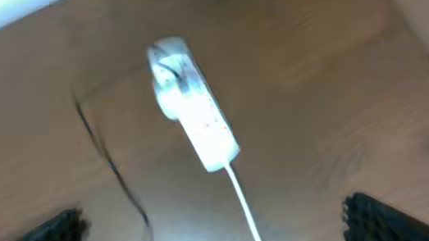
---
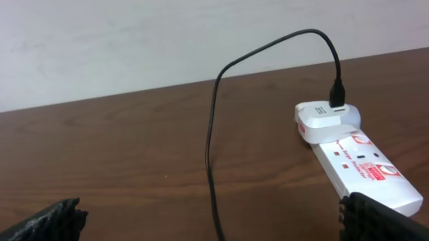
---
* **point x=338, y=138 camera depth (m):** 0.329
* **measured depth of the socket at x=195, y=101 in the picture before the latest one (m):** 0.410
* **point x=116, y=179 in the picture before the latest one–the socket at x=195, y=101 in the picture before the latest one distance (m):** 0.191
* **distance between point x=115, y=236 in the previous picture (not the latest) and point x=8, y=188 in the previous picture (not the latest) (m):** 0.203
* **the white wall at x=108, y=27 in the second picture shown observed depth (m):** 0.555
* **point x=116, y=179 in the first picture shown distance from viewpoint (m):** 0.444
